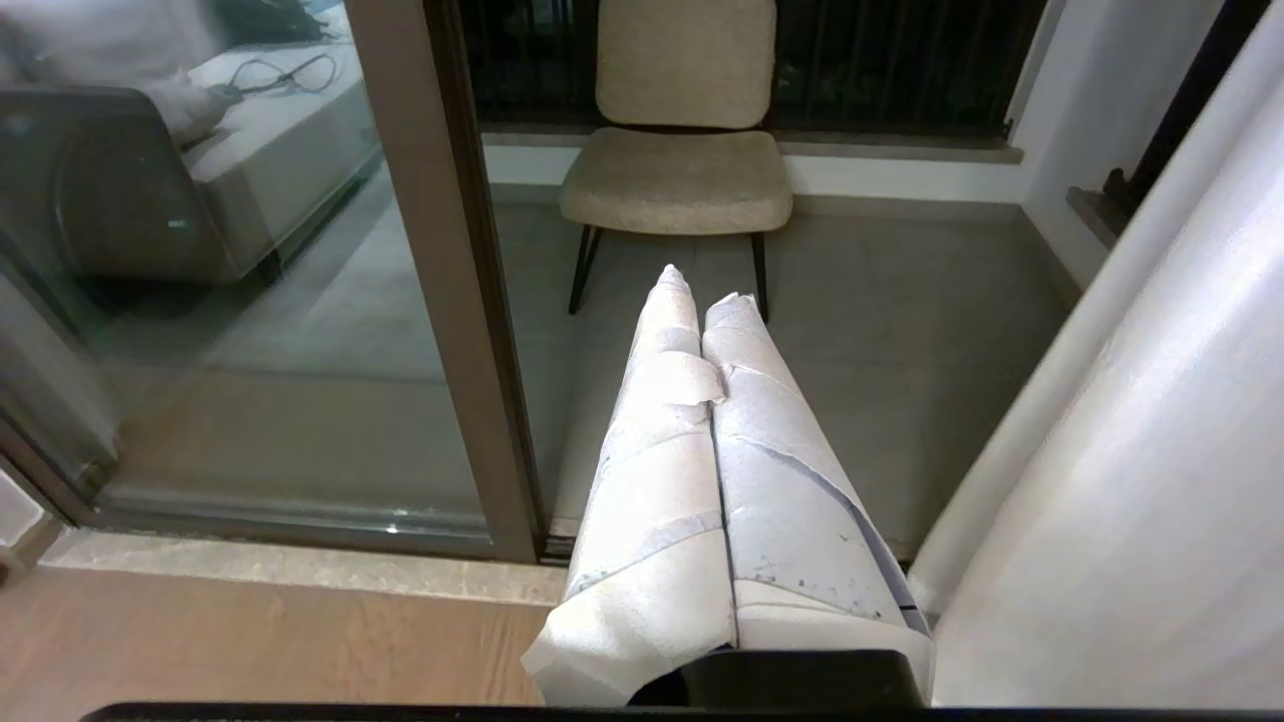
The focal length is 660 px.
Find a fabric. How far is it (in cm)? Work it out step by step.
Position in the image: (653, 184)
Endpoints: (566, 179), (789, 184)
Span in pixels = sqrt((789 - 566)^2 + (184 - 179)^2) = 223 px
Physical span ≈ 61.3 cm
Distance = focal length * physical span / span in pixels = 660 * 61.3 / 223 = 181.4 cm
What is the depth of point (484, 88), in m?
2.26
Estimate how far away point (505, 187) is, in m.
2.40
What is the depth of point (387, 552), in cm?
134.8
